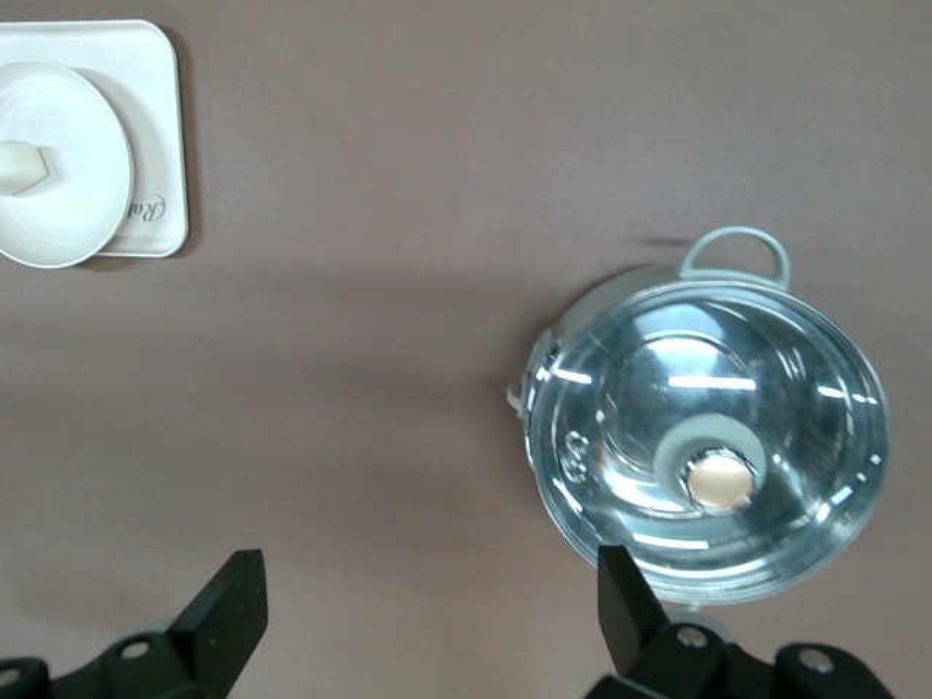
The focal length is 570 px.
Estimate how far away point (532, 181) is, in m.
0.505
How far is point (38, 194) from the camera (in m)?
0.580
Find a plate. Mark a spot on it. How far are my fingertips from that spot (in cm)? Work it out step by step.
Where the fingertips would meet: pixel (432, 557), depth ≈ 16.4 cm
Plate: pixel (66, 217), depth ≈ 58.0 cm
Ahead = object depth - fingertip depth = 58.0 - 16.4 = 41.6 cm
Right of the fingertips ≈ -40.9 cm
Down from the fingertips ≈ -19.9 cm
Straight-line distance = √(ahead² + right² + down²) = √(41.6² + (-40.9)² + (-19.9)²) = 61.6 cm
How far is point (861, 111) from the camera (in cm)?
45.3
